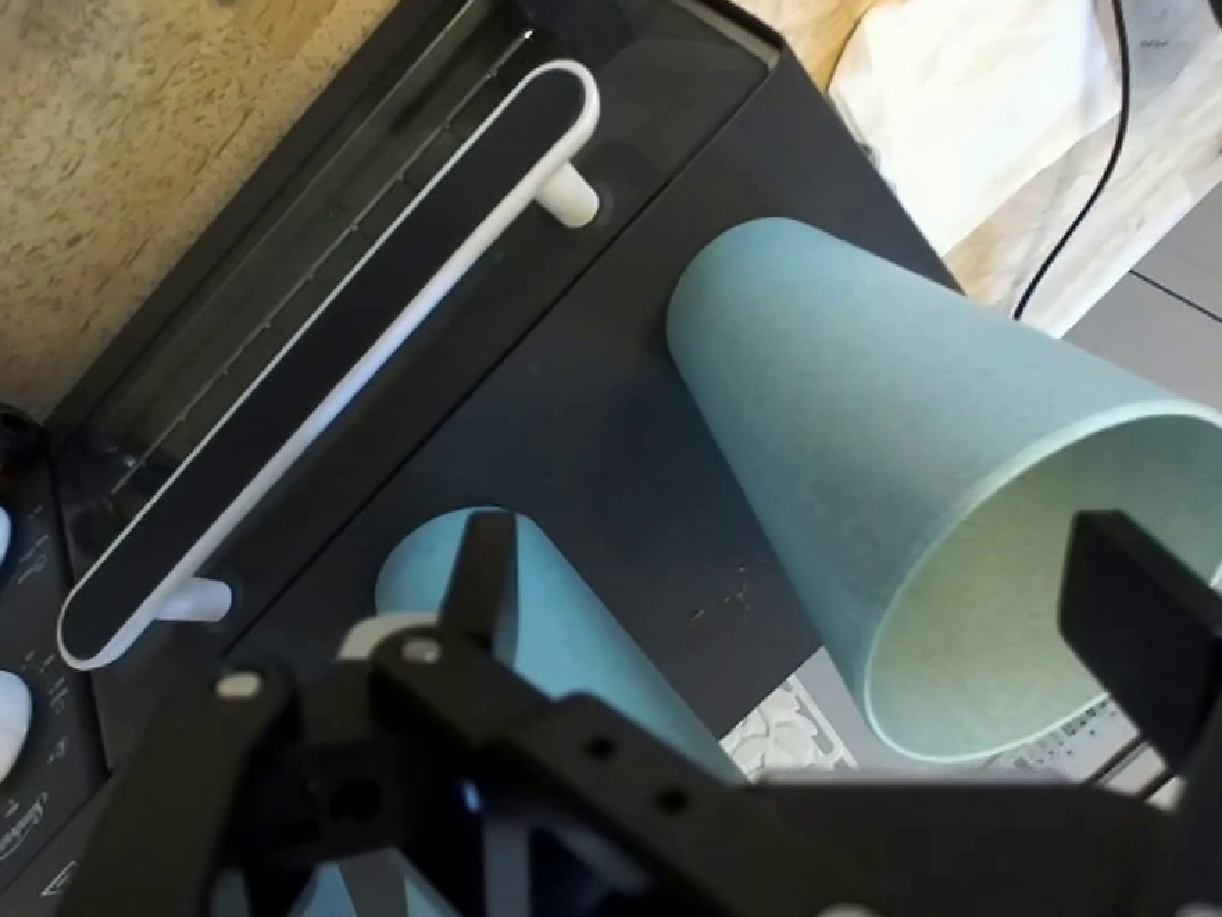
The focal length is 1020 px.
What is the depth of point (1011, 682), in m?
0.229
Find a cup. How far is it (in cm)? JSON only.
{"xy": [921, 428], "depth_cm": 18.7}
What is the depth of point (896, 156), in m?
0.529
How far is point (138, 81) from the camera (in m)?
0.390
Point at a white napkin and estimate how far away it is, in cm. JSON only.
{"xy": [969, 81], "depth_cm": 52.8}
